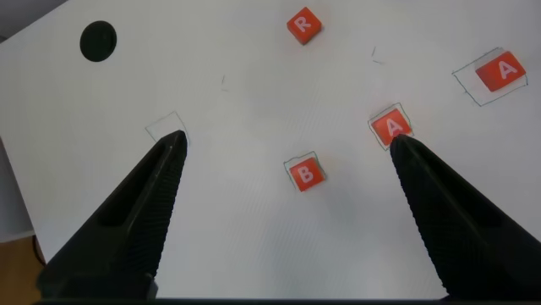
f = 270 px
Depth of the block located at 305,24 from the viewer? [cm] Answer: The camera is 31.7 cm from the block located at 305,24.
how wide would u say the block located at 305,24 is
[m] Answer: The block located at 305,24: about 0.030 m.
